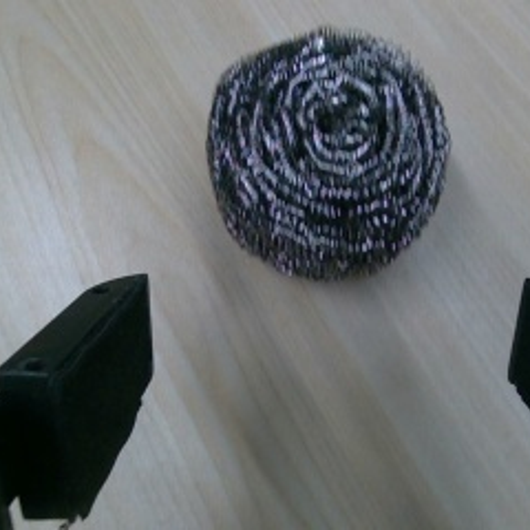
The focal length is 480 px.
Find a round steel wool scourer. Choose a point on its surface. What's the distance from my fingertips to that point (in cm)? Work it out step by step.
Where the fingertips would meet: pixel (322, 292), depth ≈ 11.2 cm
Round steel wool scourer: pixel (327, 138), depth ≈ 10.9 cm
Ahead = object depth − fingertip depth = 10.9 − 11.2 = -0.3 cm
Right of the fingertips ≈ 0.1 cm
Down from the fingertips ≈ -3.5 cm
Straight-line distance = √(ahead² + right² + down²) = √((-0.3)² + 0.1² + (-3.5)²) = 3.5 cm
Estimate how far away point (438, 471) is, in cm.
13.0
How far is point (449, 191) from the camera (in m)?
0.147
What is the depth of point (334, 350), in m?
0.137
